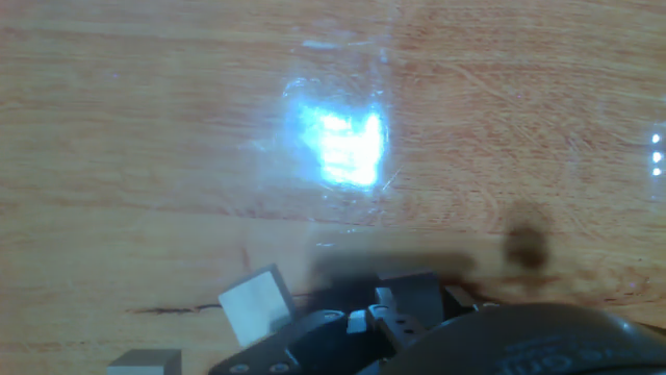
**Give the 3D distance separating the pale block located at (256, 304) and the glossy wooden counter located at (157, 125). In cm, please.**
about 12.1 centimetres

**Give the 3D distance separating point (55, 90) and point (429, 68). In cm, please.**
about 22.0 centimetres

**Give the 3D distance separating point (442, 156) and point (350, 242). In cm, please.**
about 7.5 centimetres

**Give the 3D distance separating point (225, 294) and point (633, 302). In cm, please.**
about 23.9 centimetres

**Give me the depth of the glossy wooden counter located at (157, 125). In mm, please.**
about 277 millimetres

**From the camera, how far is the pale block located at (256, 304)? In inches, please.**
about 9.7 inches

